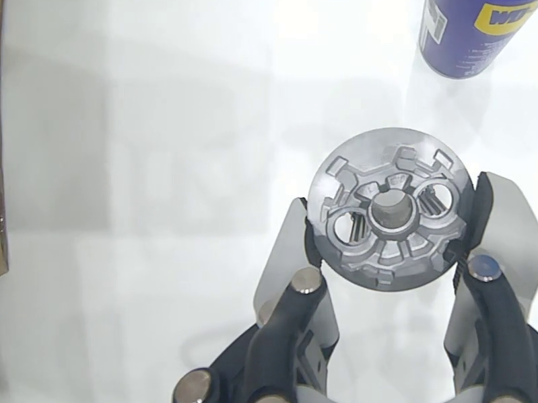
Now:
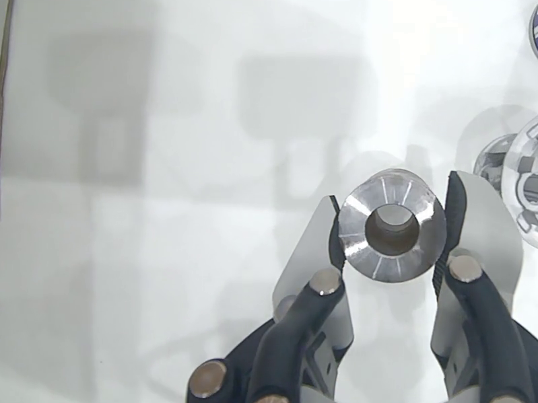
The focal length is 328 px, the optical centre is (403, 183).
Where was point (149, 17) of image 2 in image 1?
[98, 88]
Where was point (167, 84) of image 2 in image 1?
[118, 142]
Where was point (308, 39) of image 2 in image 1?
[223, 86]
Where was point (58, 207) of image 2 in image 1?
[50, 253]
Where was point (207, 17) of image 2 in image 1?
[141, 81]
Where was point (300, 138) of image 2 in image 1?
[228, 173]
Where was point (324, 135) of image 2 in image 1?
[248, 168]
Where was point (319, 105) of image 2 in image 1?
[240, 142]
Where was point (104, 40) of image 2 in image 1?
[67, 112]
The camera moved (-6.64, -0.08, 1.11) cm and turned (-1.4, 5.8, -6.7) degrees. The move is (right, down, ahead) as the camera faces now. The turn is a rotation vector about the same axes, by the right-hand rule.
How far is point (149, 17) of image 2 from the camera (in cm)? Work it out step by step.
Match in image 1: (98, 88)
Lens distortion: too large to triangulate
Depth: about 15.6 cm
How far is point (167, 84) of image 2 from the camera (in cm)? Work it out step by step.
Match in image 1: (118, 142)
Lens distortion: too large to triangulate
Depth: about 16.1 cm
